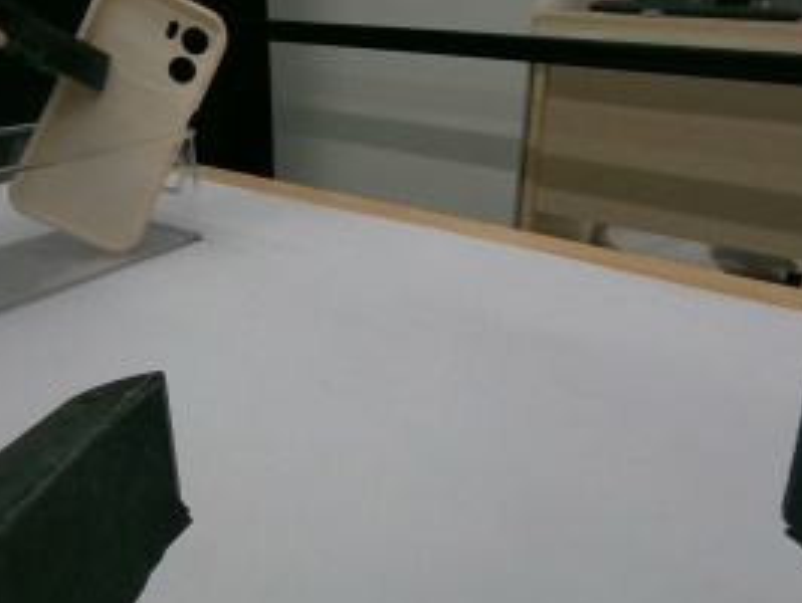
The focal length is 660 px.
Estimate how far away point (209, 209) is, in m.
0.520
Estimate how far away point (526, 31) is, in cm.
136.2
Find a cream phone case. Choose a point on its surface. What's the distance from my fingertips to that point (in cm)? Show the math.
Where the fingertips would meet: pixel (473, 393), depth ≈ 11.2 cm
Cream phone case: pixel (104, 143), depth ≈ 42.5 cm
Ahead = object depth - fingertip depth = 42.5 - 11.2 = 31.3 cm
Right of the fingertips ≈ -21.6 cm
Down from the fingertips ≈ -14.5 cm
Straight-line distance = √(ahead² + right² + down²) = √(31.3² + (-21.6)² + (-14.5)²) = 40.7 cm
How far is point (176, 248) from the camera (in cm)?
44.2
